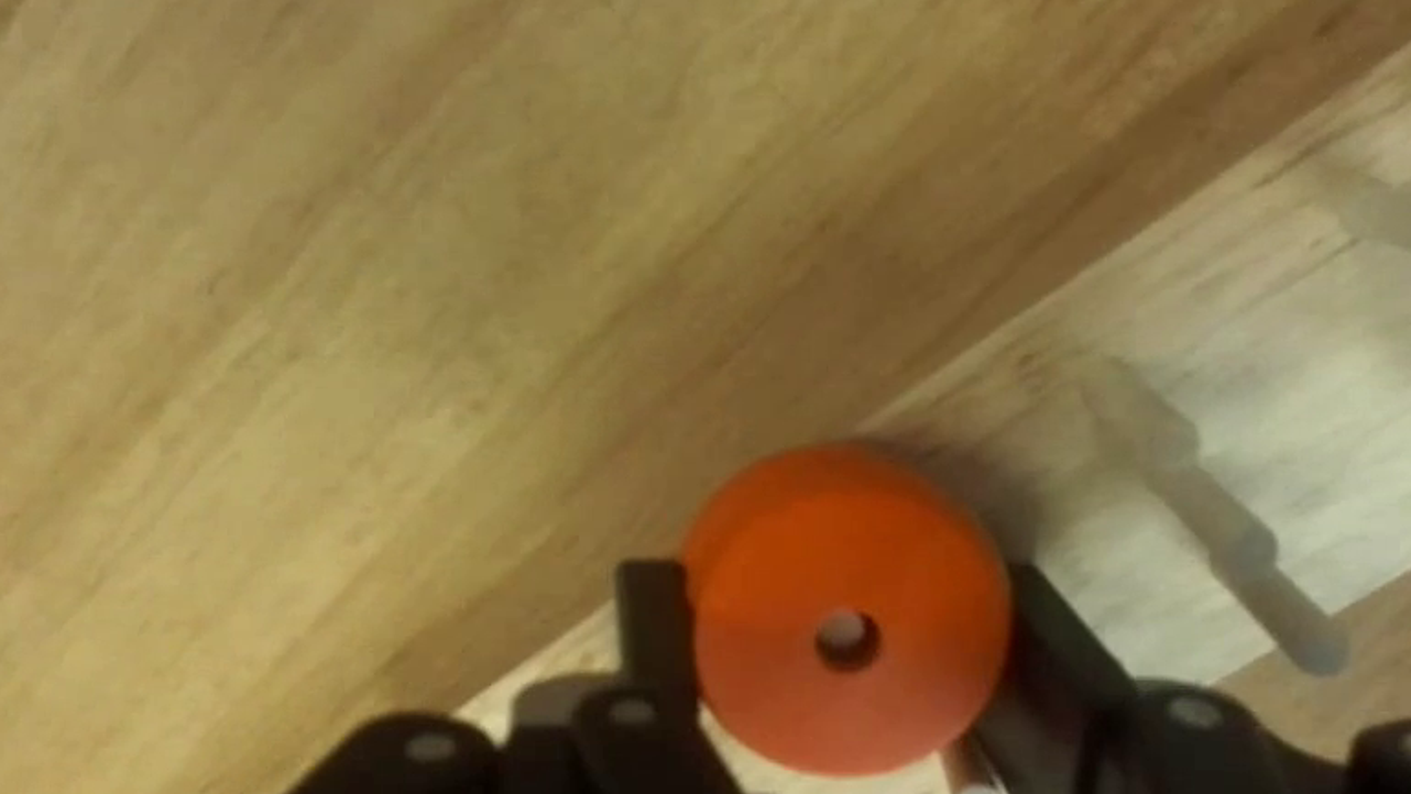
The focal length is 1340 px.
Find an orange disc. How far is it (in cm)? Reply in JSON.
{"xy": [843, 571], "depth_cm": 15.0}
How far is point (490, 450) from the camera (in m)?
0.184
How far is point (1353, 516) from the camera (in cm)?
16.1
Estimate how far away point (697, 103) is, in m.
0.167
